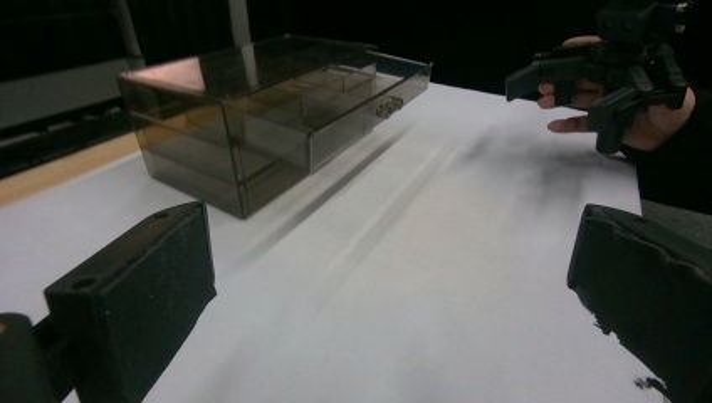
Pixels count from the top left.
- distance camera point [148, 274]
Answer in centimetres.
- 6.5 centimetres.
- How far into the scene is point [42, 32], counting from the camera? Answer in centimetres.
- I'd estimate 133.0 centimetres.
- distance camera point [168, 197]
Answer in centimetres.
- That's 34.6 centimetres.
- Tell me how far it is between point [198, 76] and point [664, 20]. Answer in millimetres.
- Straight line: 405 millimetres.
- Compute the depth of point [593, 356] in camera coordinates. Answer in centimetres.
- Approximately 22.1 centimetres.
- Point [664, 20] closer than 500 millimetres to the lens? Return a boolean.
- true
